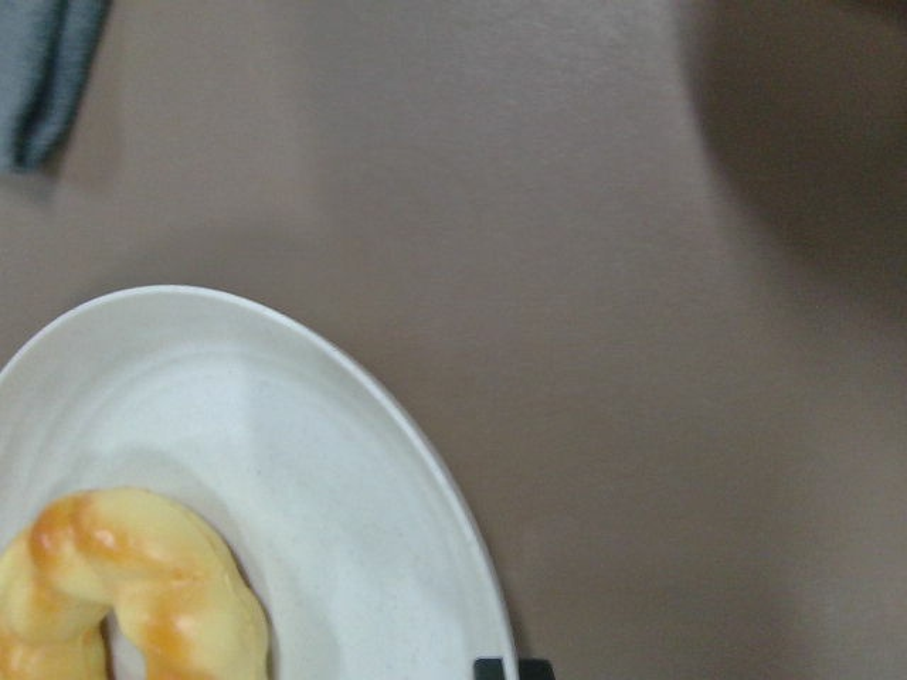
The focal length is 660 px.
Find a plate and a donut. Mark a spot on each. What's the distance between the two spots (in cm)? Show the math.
Plate: pixel (190, 395), depth ≈ 19.5 cm
Donut: pixel (131, 553), depth ≈ 17.8 cm
Gap in the image plane ≈ 4.3 cm
Depth gap = 19.5 - 17.8 = 1.7 cm
Straight-line distance = √(gap in the image plane² + depth gap²) = √(4.3² + 1.7²) = 4.6 cm
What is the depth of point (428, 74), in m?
0.186
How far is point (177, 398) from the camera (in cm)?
19.6
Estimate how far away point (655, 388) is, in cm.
17.8
